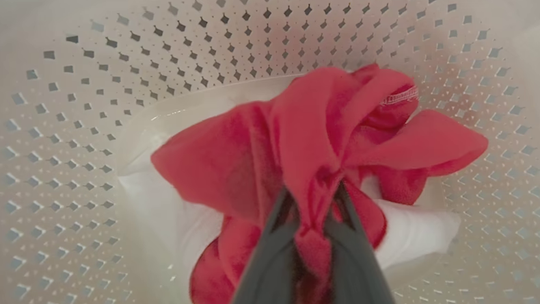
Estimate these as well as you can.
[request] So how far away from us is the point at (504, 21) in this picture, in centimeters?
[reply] Approximately 17.0 cm.
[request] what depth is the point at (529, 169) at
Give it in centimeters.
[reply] 16.7 cm or so.
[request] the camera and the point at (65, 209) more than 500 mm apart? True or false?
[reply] False.
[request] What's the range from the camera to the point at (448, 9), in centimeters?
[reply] Looks like 19.4 cm.
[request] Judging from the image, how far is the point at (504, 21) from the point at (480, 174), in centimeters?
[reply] Around 9.6 cm, point to point.
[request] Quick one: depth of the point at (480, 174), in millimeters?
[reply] Looks like 201 mm.
